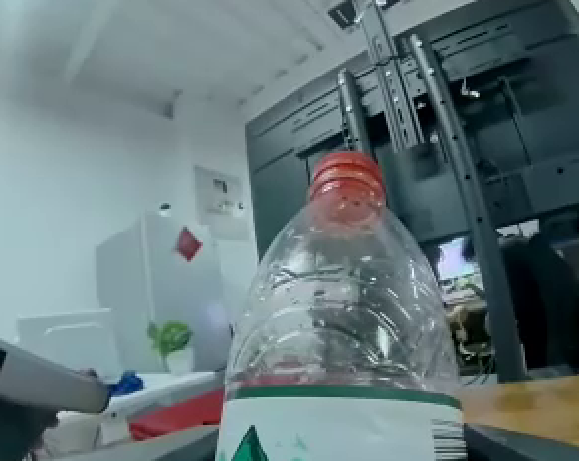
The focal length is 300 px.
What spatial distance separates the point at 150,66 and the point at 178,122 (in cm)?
51.6

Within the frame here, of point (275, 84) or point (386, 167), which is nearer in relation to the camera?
point (386, 167)

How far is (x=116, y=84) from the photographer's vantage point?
2364 mm

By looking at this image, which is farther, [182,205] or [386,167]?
[182,205]

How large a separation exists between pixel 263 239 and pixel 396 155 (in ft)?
1.839

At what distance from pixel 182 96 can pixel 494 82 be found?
8.629ft

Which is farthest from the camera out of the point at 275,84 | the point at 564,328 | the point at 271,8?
the point at 275,84

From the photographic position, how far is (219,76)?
262.6 centimetres

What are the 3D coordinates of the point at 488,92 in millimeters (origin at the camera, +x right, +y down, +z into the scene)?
(484, -371, 645)

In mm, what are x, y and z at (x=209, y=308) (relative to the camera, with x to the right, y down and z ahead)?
(-463, 438, 1688)

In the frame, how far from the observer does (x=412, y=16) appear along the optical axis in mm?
1994

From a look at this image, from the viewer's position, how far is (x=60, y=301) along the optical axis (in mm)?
1587

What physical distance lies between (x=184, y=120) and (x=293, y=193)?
6.380 feet

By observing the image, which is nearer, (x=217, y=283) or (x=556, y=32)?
(x=556, y=32)

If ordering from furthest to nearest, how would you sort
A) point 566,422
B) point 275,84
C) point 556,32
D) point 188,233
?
point 275,84
point 188,233
point 556,32
point 566,422

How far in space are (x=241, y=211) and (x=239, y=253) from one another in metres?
0.387

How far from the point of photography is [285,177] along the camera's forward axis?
1.073 metres

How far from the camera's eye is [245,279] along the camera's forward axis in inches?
97.08

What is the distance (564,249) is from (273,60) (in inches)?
100.85

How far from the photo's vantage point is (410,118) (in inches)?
27.24

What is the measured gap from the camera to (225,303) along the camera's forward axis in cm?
180.4

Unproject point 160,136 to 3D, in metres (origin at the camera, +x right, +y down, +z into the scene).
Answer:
(-1.097, -0.809, 2.528)

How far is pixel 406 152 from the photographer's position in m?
0.747
